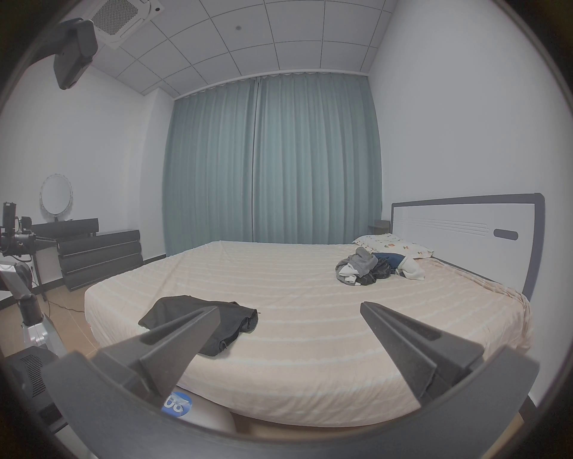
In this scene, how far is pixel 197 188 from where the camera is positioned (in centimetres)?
204.5

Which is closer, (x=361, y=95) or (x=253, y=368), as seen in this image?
(x=253, y=368)

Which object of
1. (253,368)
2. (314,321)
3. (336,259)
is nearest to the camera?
(253,368)

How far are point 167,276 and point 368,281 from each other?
100.1cm

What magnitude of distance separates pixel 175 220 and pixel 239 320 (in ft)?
7.877

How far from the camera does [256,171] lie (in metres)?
1.937

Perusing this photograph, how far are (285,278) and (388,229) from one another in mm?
1470

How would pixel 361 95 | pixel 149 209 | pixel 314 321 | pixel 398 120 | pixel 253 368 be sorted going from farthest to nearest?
pixel 149 209 > pixel 361 95 > pixel 398 120 > pixel 314 321 > pixel 253 368

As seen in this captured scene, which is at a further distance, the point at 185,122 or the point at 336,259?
the point at 185,122

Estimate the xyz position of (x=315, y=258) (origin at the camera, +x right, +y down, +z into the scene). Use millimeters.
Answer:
(213, 208, 1104)

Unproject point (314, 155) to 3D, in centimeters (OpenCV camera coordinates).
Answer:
(36.2, -94.6, 183.4)

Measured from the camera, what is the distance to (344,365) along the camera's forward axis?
0.264 meters

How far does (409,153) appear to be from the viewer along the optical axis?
1.172 meters

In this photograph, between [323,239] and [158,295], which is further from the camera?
[323,239]

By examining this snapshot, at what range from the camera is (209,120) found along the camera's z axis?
6.314ft

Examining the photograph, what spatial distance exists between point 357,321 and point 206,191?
227.3 cm

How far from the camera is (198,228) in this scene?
210.8 centimetres

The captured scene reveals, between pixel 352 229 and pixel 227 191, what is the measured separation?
1734 mm

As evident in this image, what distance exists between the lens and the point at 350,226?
1.901 m

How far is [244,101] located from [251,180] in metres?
1.268

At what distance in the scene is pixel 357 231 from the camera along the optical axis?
1.903m

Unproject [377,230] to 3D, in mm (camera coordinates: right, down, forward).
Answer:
(1154, 4, 1783)

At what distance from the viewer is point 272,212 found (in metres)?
1.976
